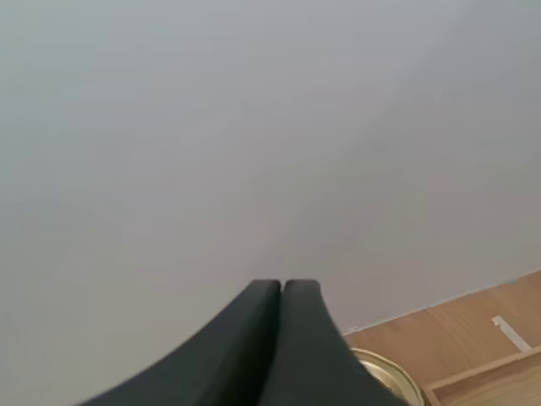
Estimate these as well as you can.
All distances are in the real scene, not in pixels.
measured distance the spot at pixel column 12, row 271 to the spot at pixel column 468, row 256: 50 centimeters.
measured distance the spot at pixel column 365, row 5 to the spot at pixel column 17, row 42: 32 centimeters.
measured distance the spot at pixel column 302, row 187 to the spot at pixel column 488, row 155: 22 centimeters.
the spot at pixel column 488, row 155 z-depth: 62 centimeters.
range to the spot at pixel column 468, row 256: 67 centimeters.
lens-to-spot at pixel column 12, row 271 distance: 59 centimeters.
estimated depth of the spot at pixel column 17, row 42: 51 centimeters.
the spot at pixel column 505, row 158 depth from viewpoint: 63 centimeters.
